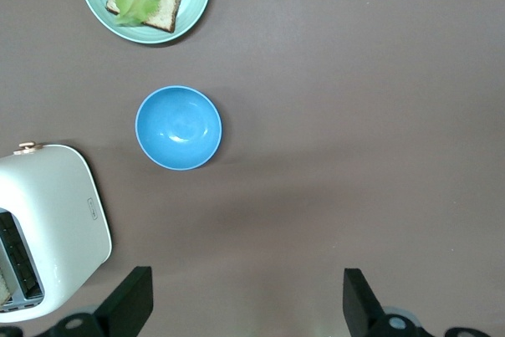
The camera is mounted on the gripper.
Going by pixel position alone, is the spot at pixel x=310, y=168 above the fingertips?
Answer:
Yep.
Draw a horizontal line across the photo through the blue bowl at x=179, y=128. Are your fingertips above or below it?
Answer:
In the photo, the fingertips are below the blue bowl at x=179, y=128.
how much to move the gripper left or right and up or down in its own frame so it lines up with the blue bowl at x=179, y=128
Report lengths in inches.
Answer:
In the gripper frame, pointing the fingers straight at the blue bowl at x=179, y=128 calls for a shift of 5.7 in left and 2.7 in up.
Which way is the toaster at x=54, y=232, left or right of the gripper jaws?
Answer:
The side of the gripper that the toaster at x=54, y=232 is on is the left.
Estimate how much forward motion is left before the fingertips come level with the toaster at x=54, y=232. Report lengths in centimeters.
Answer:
Ignoring sideways offset, the toaster at x=54, y=232 is ahead of the fingertips along the gripper's axis by 27.0 cm.
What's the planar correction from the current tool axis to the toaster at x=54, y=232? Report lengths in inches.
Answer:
In the gripper's frame, pointing the fingers straight at the toaster at x=54, y=232 calls for a shift of 11.2 in left and 2.8 in down.
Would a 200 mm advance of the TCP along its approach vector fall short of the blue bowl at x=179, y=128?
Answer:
yep
